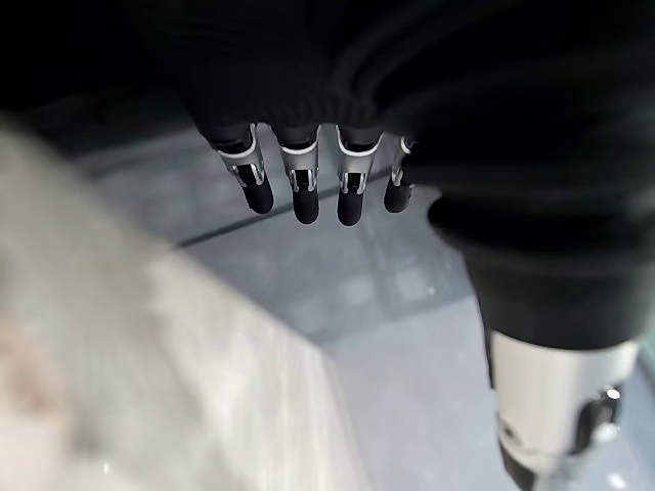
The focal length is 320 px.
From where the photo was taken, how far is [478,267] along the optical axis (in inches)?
2.46

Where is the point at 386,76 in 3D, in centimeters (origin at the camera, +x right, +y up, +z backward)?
(0.9, 3.2, -5.5)

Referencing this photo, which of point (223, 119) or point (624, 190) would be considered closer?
point (624, 190)

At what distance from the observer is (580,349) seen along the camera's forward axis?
0.054 metres

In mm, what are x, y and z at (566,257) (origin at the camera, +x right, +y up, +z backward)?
(35, 1, -48)

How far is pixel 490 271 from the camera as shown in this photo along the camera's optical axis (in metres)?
0.060

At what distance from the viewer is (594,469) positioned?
1.042 ft

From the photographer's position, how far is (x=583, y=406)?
0.061m

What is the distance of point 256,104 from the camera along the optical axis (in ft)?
0.234

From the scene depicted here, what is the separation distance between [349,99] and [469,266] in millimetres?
41

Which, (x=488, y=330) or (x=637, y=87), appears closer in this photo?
(x=637, y=87)

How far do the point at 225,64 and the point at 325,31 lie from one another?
2.5 centimetres

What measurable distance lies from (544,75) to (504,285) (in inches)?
1.33

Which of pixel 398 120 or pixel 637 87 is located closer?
pixel 637 87

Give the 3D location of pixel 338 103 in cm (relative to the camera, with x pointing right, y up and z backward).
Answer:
(0.1, 3.3, -6.5)

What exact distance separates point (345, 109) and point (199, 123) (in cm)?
4.7

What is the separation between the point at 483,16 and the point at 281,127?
50mm

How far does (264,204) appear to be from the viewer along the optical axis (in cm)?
16.6

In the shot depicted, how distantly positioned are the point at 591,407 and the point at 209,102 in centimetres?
10.2

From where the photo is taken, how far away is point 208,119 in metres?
0.083

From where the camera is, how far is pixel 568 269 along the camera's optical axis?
0.162ft
